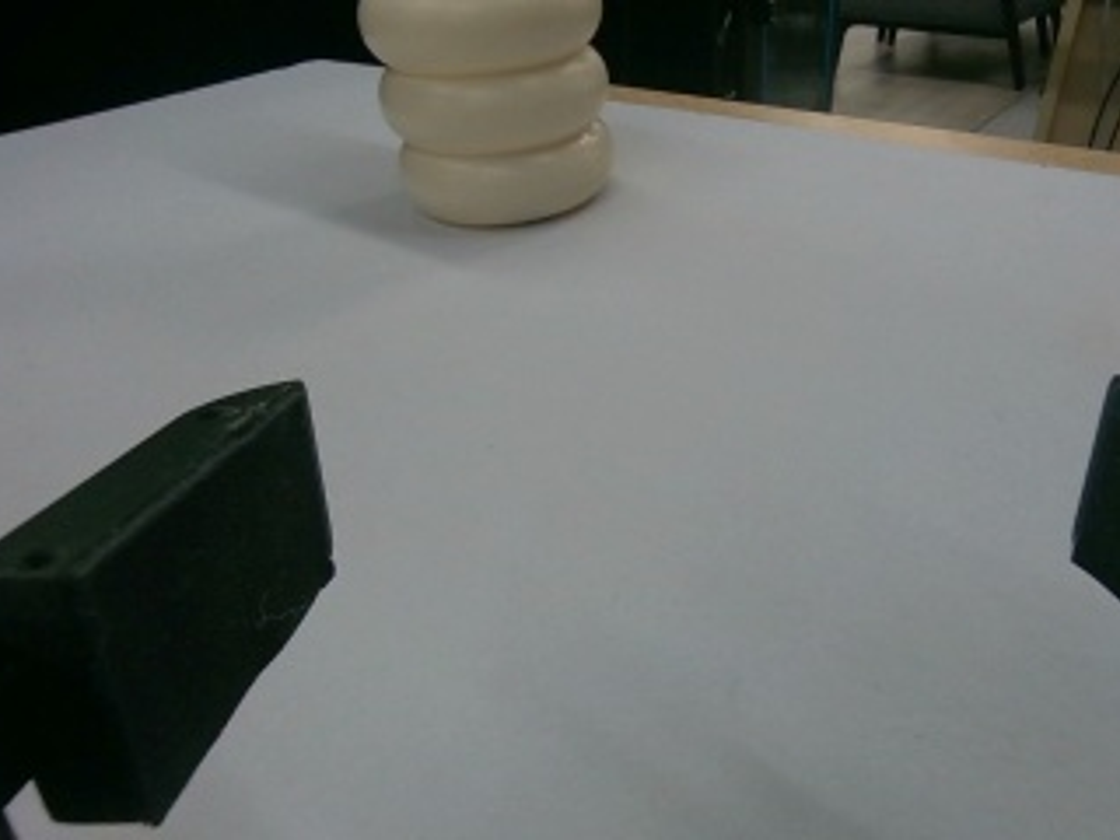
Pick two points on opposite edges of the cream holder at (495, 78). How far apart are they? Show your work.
Physical span ≈ 9.1 cm
Opposite edges: (386, 112), (596, 112)
Apparent span = 596 − 386 = 210 px
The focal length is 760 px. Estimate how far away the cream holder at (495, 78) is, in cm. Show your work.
Distance from the camera = focal length × physical span / apparent span = 760 × 9.1 / 210 = 32.9 cm
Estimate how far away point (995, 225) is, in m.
0.321
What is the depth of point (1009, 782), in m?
0.136
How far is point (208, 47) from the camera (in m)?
0.809
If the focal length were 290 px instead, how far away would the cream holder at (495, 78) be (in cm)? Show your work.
Distance from the camera = focal length × physical span / apparent span = 290 × 9.1 / 210 = 12.6 cm
